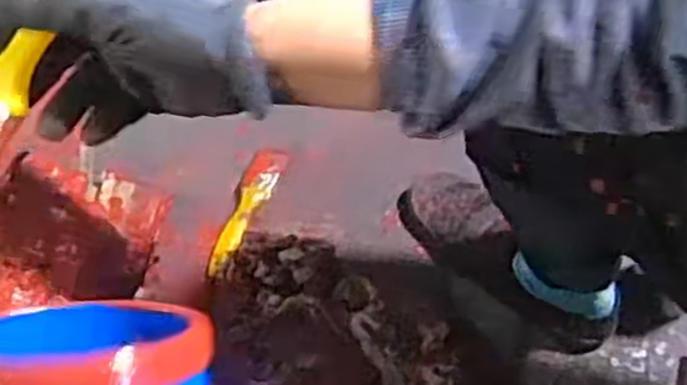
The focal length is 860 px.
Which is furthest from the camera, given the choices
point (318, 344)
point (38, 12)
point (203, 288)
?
point (203, 288)

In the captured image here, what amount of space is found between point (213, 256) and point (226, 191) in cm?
8.2

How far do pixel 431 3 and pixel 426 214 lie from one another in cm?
55.3

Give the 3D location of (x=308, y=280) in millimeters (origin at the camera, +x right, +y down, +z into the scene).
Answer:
(-36, 90, 870)

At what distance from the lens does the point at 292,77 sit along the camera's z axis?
1.444ft

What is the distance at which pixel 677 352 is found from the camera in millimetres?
922

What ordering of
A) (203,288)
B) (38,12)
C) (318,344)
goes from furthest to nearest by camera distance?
(203,288)
(318,344)
(38,12)

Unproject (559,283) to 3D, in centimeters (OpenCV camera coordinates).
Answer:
(19.9, 8.5, 82.5)

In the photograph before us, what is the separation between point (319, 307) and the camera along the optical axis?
830mm

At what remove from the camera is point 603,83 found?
430 mm

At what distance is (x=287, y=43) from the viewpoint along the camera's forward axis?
1.423 feet

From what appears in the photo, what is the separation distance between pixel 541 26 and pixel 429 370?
0.525 metres

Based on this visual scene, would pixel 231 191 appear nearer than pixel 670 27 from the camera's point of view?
No

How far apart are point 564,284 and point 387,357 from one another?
0.183 metres

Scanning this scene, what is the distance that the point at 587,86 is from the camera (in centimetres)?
43.1

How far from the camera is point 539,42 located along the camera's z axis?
0.419 m

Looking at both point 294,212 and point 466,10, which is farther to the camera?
point 294,212

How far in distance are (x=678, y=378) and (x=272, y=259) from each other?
1.411 ft

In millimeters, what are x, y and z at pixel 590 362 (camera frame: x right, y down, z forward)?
(253, 176, 920)

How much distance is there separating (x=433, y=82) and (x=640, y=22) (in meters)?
0.097

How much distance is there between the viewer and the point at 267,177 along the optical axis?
100.0 cm

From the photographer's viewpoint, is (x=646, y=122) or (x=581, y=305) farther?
(x=581, y=305)

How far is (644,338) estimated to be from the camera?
931 millimetres
